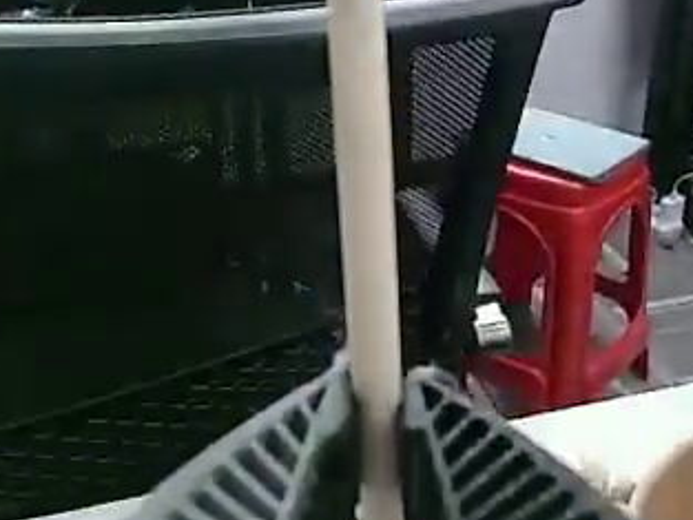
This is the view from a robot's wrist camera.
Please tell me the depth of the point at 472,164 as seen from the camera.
Depth: 0.529 metres.
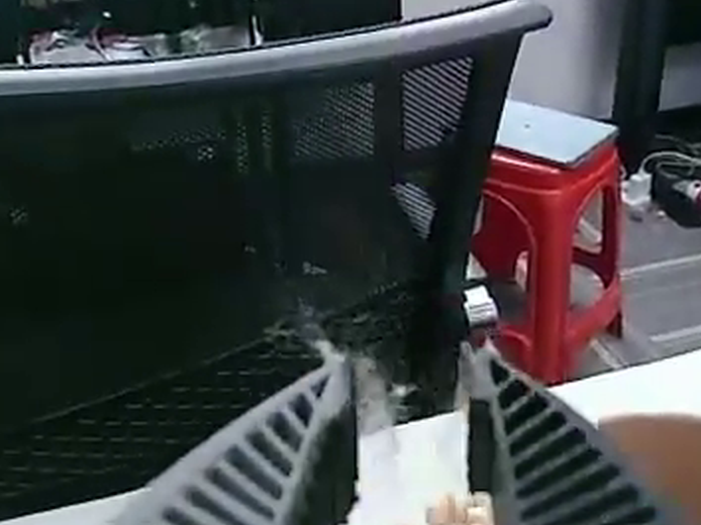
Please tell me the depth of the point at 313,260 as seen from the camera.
Depth: 0.547 metres.
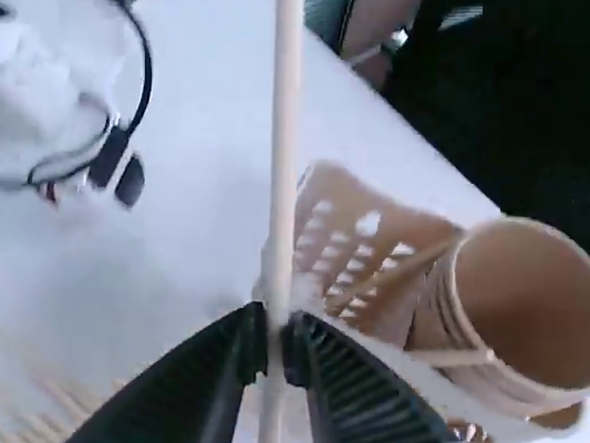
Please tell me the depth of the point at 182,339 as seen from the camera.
Depth: 0.327 metres.
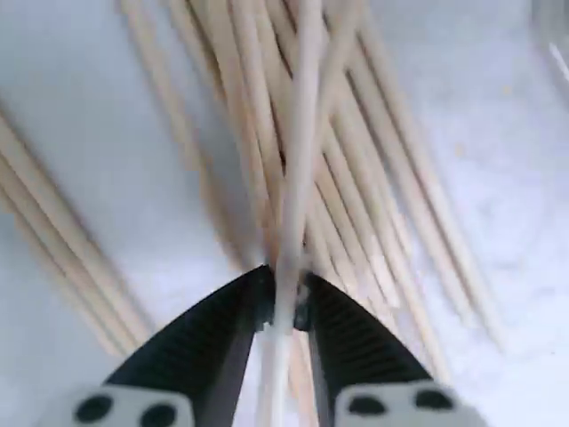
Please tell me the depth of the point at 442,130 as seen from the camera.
Depth: 0.128 metres.
